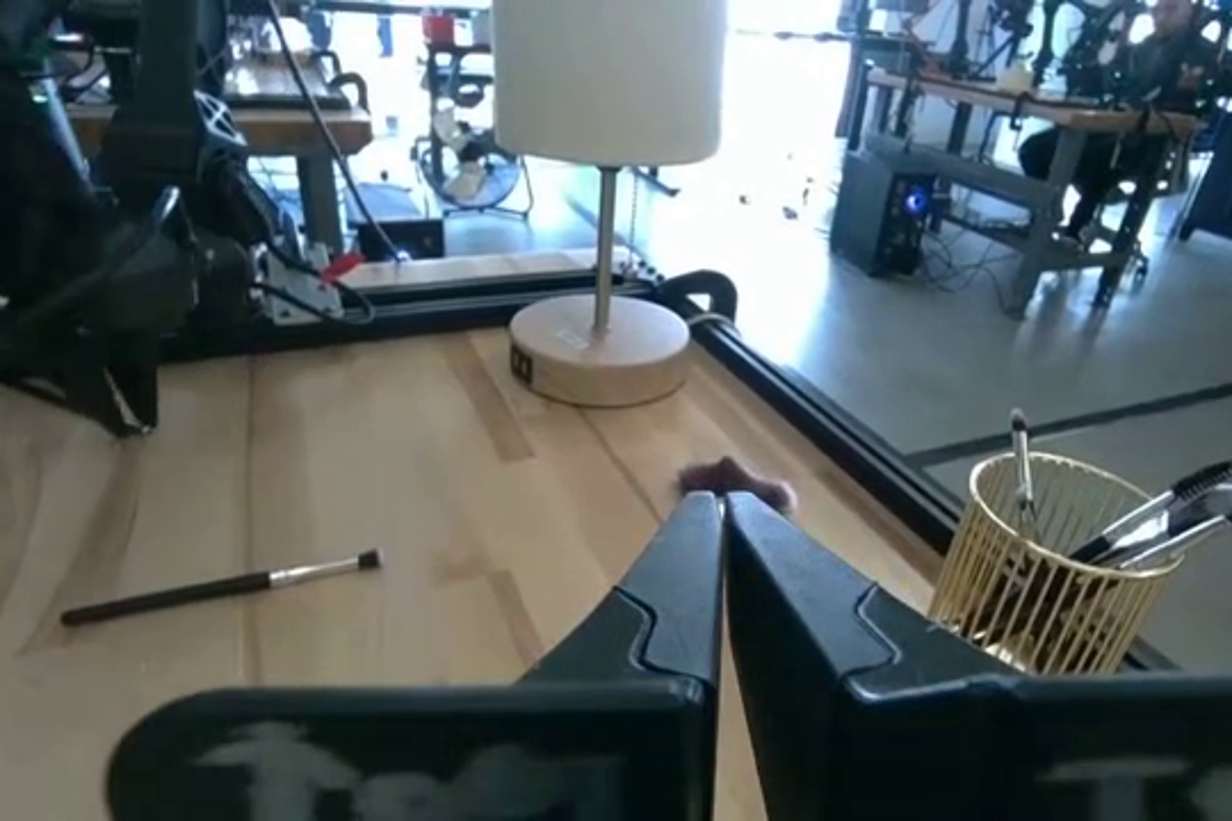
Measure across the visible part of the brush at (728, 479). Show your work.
True size: about 6.9 cm
Edges: (682, 470), (793, 493)
Size in pixels = sqrt((793 - 682)^2 + (493 - 470)^2) = 113 px
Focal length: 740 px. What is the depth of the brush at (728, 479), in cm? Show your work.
Distance from the camera = focal length * true size / size in pixels = 740 * 6.9 / 113 = 45.2 cm
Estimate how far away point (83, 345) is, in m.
0.41
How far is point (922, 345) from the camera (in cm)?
282.2
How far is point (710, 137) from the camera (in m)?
0.48
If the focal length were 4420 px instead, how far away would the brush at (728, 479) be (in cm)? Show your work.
Distance from the camera = focal length * true size / size in pixels = 4420 * 6.9 / 113 = 269.9 cm
